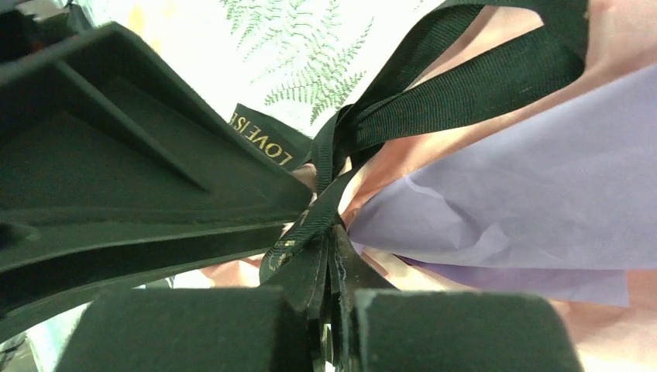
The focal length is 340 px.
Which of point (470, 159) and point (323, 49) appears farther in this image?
point (323, 49)

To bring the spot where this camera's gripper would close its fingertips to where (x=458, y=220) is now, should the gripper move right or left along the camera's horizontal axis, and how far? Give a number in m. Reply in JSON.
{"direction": "right", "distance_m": 0.063}

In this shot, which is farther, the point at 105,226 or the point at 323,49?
the point at 323,49

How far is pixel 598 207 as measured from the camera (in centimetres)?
14.5

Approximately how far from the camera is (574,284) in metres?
0.153

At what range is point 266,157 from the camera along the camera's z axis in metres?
0.116

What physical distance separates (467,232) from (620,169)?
0.067 m

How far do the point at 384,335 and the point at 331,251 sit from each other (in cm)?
7.8

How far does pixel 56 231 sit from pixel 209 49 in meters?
0.246

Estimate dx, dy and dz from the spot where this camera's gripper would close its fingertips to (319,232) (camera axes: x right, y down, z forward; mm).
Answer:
(-4, -3, -27)

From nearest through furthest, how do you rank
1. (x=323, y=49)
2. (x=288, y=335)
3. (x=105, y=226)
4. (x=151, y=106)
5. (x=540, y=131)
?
(x=288, y=335)
(x=105, y=226)
(x=151, y=106)
(x=540, y=131)
(x=323, y=49)

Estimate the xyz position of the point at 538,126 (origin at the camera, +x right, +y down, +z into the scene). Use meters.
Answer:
(0.089, -0.027, 0.143)

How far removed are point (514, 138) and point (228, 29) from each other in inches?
8.89

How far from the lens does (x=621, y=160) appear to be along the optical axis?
13.6 centimetres

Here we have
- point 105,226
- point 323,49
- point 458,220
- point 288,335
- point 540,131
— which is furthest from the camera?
point 323,49

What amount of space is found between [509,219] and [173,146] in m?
0.148

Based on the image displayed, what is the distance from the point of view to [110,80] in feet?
0.319

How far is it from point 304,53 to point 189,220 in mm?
173

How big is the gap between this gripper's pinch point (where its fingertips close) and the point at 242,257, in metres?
0.040

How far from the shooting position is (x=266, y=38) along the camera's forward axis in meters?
0.244

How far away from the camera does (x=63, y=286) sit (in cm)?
9.8

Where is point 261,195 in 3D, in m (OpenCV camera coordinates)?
(-0.023, 0.002, 0.108)

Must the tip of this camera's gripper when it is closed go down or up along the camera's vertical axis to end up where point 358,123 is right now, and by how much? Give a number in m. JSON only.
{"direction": "up", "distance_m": 0.048}

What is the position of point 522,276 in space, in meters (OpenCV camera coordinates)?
(0.093, 0.042, 0.162)

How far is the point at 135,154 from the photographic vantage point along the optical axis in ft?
0.302

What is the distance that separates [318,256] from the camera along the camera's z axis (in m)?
0.102
